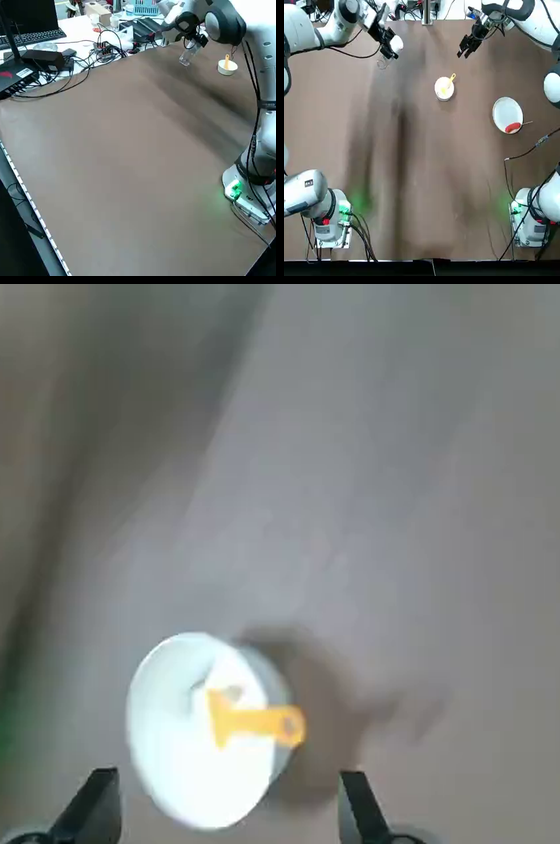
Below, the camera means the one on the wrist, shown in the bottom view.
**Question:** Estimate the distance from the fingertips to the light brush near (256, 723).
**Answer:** My estimate: 0.142 m.

